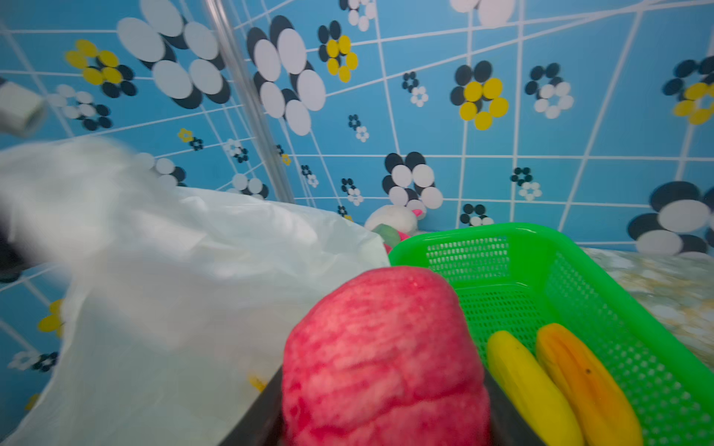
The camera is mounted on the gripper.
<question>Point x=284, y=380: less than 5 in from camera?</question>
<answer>yes</answer>
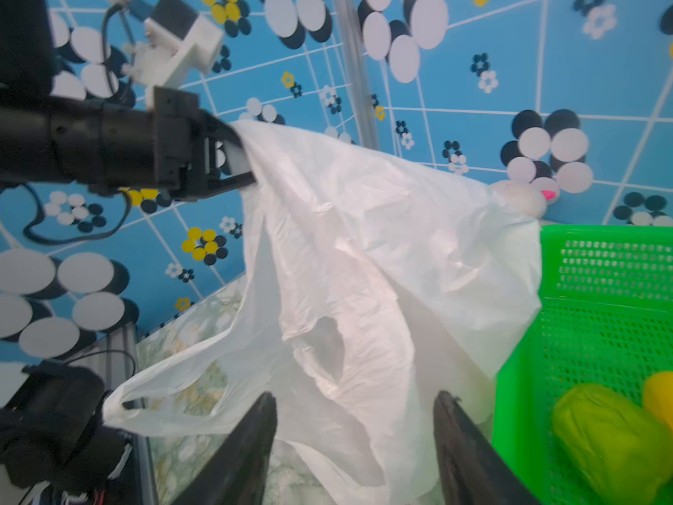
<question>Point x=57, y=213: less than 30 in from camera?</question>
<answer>yes</answer>
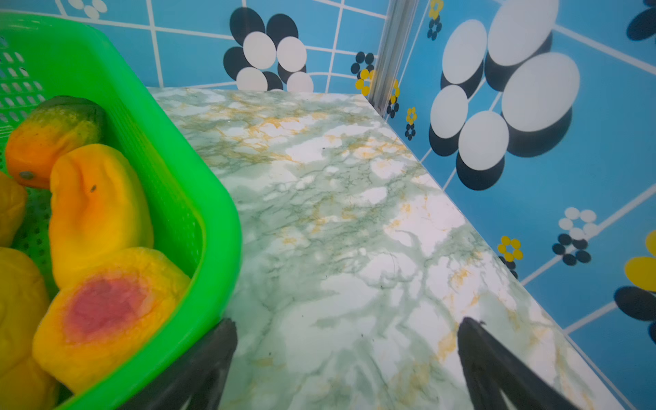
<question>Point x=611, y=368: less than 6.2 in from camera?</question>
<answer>no</answer>
